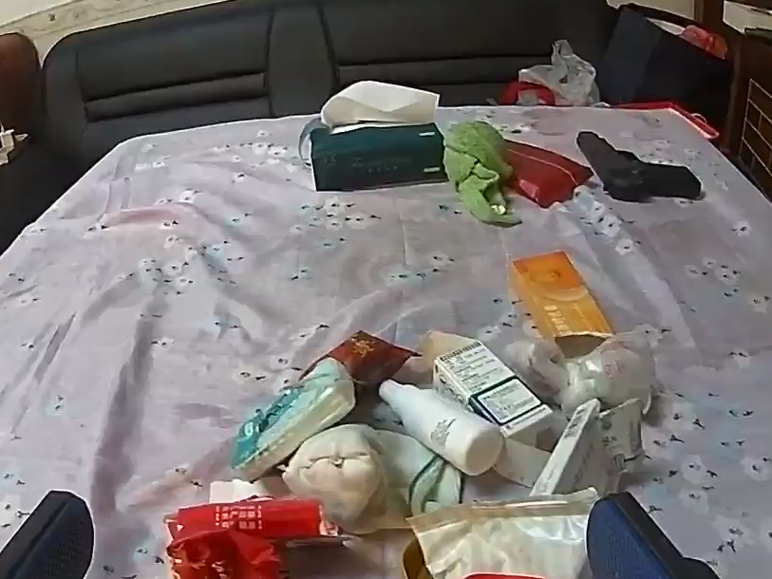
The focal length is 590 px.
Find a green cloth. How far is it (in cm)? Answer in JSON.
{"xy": [476, 166], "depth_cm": 55.9}
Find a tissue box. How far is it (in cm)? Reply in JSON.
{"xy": [377, 152], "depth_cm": 59.3}
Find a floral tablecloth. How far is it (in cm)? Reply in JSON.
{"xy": [194, 302], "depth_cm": 48.6}
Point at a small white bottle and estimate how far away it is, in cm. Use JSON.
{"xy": [440, 426], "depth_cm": 30.8}
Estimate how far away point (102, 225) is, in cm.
62.6
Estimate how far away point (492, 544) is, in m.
0.204
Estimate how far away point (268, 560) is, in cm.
23.2
